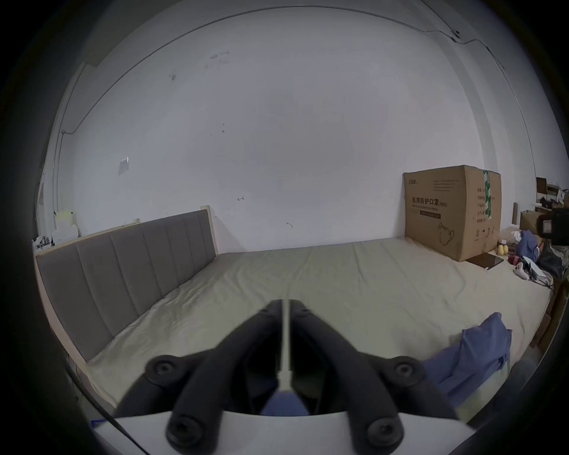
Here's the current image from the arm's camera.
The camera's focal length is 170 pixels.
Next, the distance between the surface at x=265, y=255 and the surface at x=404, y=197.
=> Approx. 1.136 meters
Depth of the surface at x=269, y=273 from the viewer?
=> Approx. 0.811 meters
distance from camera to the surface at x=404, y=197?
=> Approx. 1.080 meters
